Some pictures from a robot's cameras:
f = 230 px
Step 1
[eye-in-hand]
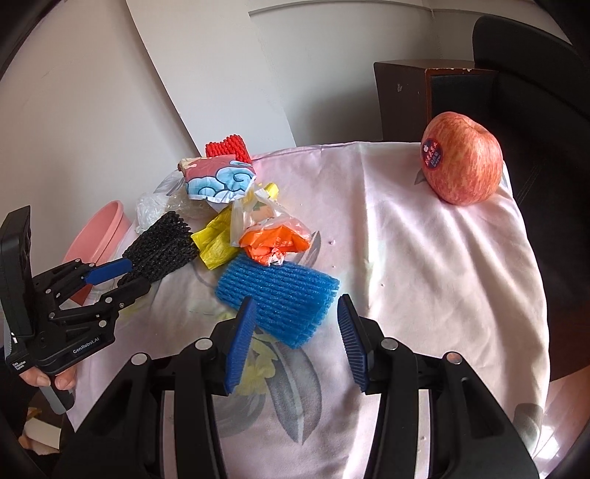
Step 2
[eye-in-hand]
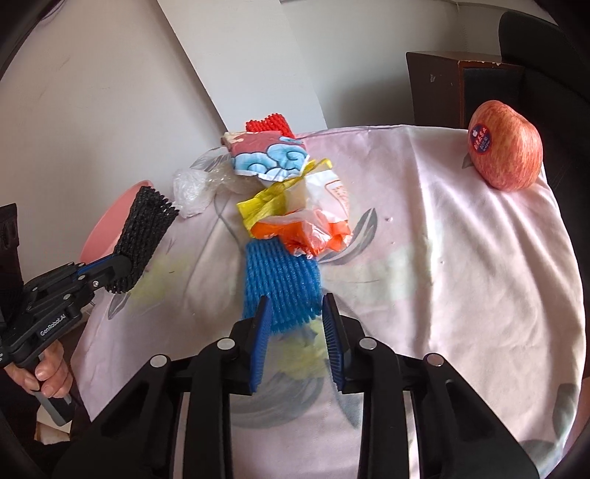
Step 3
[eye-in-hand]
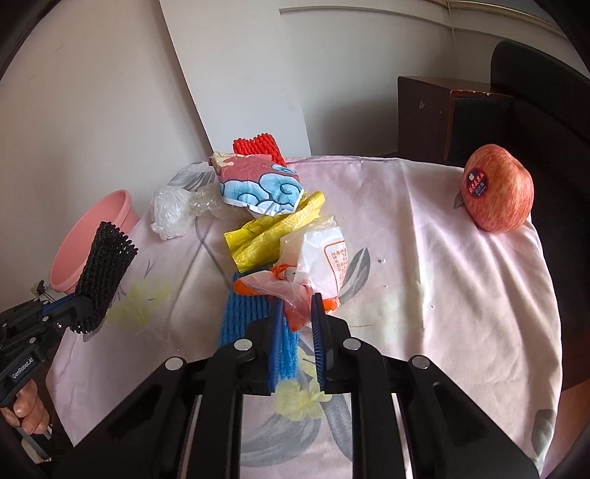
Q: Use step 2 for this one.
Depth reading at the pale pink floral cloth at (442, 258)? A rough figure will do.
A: Around 5 inches
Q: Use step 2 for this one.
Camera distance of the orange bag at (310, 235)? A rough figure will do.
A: Around 5 inches
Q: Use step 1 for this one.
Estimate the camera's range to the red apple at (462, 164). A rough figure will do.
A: Around 5 inches
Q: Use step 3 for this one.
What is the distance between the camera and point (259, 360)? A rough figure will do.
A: Around 3 inches
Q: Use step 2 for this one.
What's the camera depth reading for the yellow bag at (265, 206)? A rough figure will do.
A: Around 7 inches
